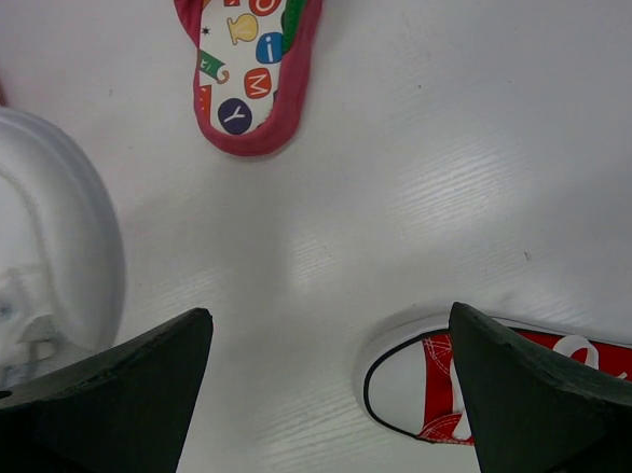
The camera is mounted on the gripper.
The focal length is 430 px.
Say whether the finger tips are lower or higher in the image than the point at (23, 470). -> In the image, the finger tips appear higher than the point at (23, 470).
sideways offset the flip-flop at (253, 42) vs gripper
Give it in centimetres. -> About 5.7 centimetres left, I think.
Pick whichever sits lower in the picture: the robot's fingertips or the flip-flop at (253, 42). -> The robot's fingertips are lower in the picture.
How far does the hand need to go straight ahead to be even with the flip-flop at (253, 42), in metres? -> 0.231 metres forward.
